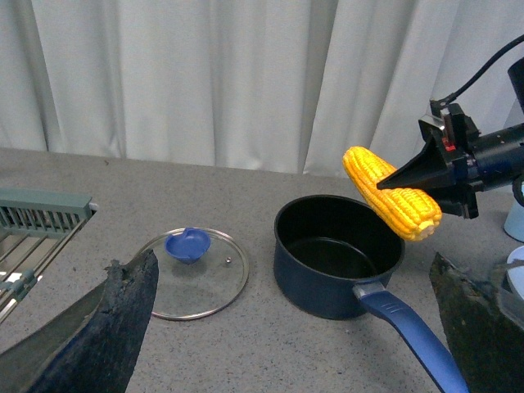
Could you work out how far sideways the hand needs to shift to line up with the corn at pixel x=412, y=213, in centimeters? 13.4 cm to the right or so.
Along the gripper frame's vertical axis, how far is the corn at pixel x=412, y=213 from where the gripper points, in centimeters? It's 9.9 cm down.
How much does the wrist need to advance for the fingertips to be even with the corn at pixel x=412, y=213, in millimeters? 185 mm in the pointing direction.
